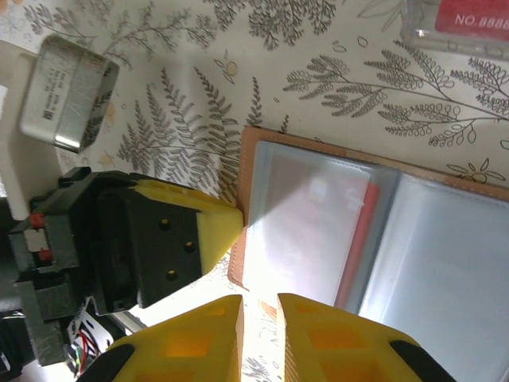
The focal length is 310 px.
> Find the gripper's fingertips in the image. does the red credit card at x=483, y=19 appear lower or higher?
higher
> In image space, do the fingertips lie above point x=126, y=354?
yes
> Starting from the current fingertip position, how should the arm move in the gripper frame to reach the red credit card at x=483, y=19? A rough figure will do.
right: 0.07 m, up: 0.08 m and forward: 0.04 m
